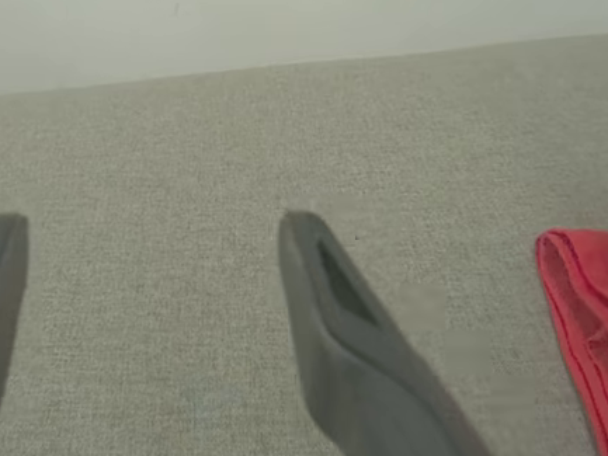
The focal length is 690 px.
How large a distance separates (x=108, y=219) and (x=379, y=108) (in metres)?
0.164

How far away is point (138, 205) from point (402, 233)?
11.6 centimetres

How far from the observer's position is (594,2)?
0.599 m

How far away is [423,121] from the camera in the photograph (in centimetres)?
36.7

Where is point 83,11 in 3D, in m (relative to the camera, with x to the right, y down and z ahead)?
(-0.187, -0.186, 0.560)

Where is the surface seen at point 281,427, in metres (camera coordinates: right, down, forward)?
(-0.008, 0.062, 0.224)

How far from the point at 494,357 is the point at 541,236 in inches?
2.20

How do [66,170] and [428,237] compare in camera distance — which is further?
[66,170]

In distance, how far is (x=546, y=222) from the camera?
0.978 feet

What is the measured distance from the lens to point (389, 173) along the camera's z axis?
1.075 ft

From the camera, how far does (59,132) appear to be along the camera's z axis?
0.371 meters

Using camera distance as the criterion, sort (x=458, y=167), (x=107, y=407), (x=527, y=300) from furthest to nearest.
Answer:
(x=458, y=167) > (x=527, y=300) > (x=107, y=407)

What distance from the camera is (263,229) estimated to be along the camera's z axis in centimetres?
29.6

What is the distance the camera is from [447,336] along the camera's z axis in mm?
251

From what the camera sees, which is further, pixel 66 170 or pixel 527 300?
pixel 66 170

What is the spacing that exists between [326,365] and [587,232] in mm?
207

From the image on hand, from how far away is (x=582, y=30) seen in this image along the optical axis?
2.014 ft

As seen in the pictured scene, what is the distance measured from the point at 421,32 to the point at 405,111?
250 mm

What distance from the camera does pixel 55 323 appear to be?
253 mm

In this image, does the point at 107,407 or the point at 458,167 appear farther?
the point at 458,167

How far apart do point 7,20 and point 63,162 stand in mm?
293

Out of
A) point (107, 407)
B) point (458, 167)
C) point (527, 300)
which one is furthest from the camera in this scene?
point (458, 167)

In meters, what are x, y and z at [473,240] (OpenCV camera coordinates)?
(0.065, 0.004, 0.290)
